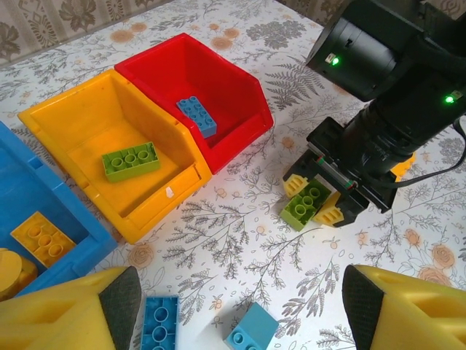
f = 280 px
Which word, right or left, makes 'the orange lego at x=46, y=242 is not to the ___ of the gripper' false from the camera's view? left
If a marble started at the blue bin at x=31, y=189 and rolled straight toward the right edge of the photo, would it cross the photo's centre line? yes
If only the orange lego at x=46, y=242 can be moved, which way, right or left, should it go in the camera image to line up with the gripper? right
